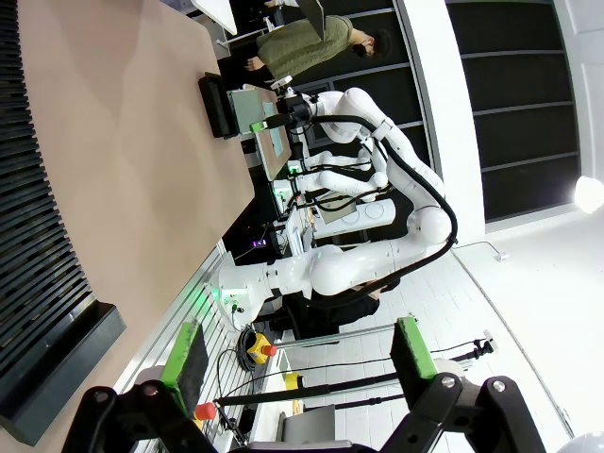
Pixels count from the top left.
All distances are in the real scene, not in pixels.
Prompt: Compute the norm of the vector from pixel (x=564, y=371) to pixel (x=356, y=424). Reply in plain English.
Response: Approximately 197 centimeters.

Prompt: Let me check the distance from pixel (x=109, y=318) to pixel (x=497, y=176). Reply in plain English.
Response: Close to 555 centimeters.

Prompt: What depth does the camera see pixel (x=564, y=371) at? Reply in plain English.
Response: Close to 222 centimeters.

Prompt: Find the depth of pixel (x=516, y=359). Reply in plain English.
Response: Close to 262 centimeters.

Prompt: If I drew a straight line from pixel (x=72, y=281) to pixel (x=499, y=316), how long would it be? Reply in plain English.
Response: Just about 386 centimeters.

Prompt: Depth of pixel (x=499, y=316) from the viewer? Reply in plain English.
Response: It's 320 centimeters away.

